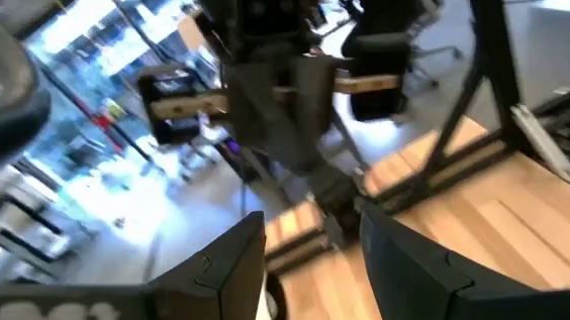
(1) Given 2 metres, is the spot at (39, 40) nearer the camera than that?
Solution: Nope
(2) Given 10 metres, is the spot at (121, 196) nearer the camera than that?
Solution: Yep
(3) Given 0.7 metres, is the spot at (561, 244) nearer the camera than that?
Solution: Yep
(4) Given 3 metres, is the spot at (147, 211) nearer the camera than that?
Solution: Nope
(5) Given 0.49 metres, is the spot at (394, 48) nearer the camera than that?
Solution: Yep
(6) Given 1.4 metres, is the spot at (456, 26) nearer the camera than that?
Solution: Nope
